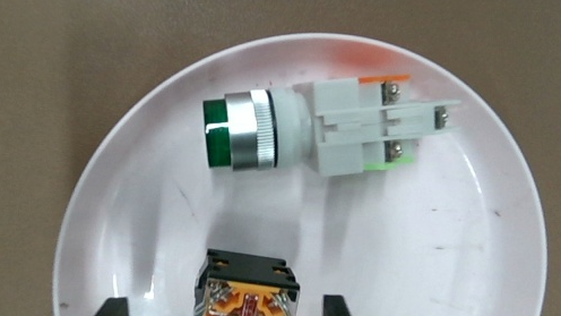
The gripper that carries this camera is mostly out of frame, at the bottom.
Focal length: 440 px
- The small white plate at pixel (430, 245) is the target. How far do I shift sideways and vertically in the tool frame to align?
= 8.4 cm right, 2.0 cm up
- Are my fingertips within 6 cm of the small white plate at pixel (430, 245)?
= no
